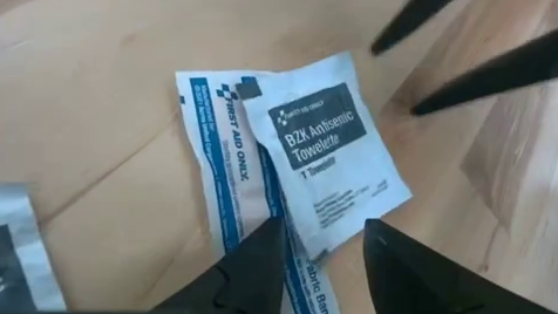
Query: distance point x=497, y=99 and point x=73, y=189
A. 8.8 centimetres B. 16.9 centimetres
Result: B. 16.9 centimetres
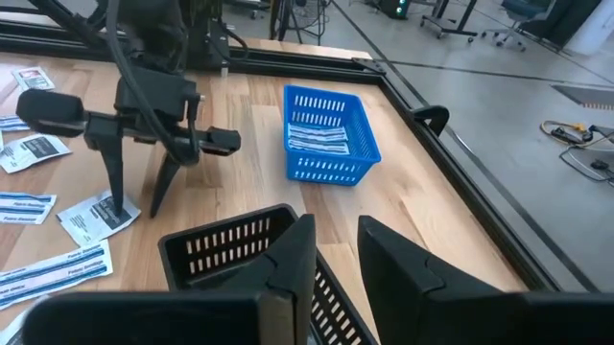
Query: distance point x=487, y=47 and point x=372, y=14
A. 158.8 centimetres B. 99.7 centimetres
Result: A. 158.8 centimetres
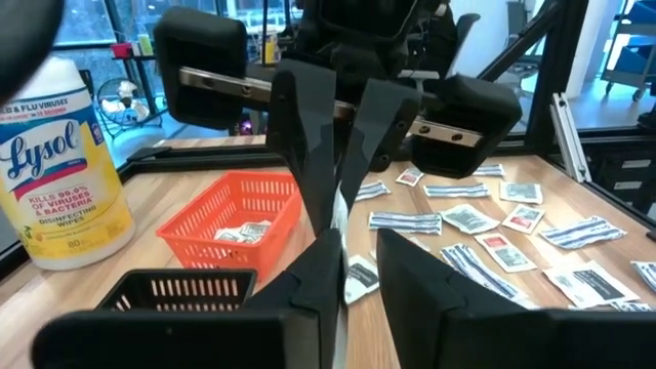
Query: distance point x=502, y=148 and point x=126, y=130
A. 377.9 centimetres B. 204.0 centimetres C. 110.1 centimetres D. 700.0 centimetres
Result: A. 377.9 centimetres
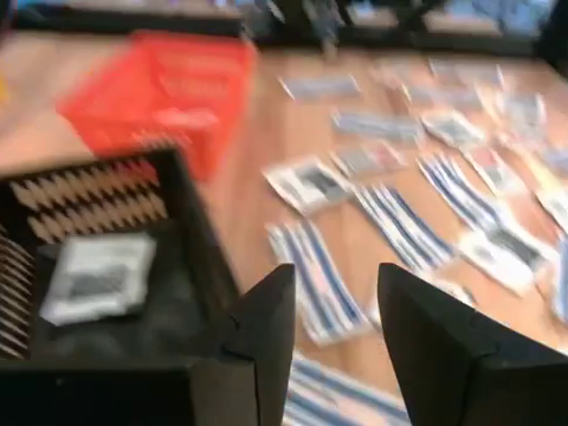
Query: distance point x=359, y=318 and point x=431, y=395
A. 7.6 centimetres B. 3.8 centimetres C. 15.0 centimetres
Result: C. 15.0 centimetres
